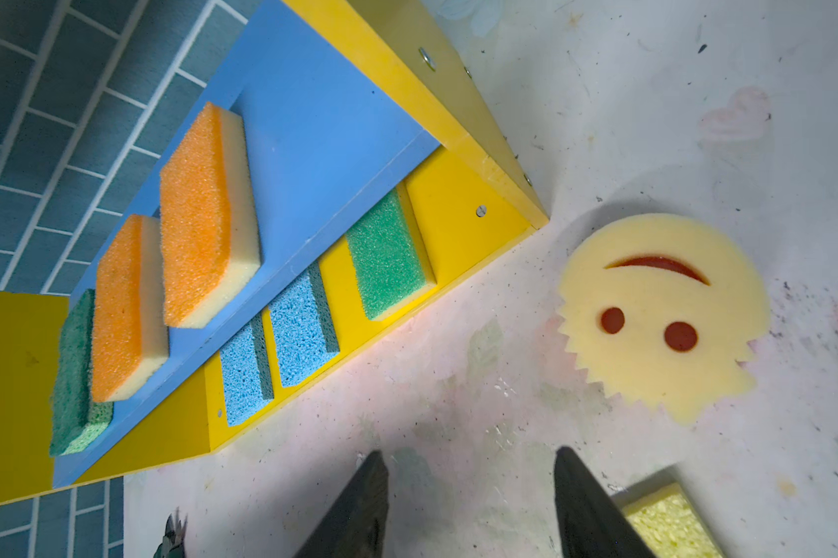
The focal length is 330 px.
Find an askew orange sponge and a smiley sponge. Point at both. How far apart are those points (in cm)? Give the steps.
Askew orange sponge: at (207, 210), depth ~ 18.9 cm
Smiley sponge: at (663, 311), depth ~ 18.0 cm
Offset across the image ~ 25.8 cm
Depth offset = 18.9 - 18.0 = 0.9 cm
Distance = sqrt(offset across the image**2 + depth offset**2) = sqrt(25.8**2 + 0.9**2) = 25.8 cm
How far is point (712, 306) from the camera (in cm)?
16.9
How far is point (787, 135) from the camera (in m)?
0.193
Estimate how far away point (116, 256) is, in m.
0.263
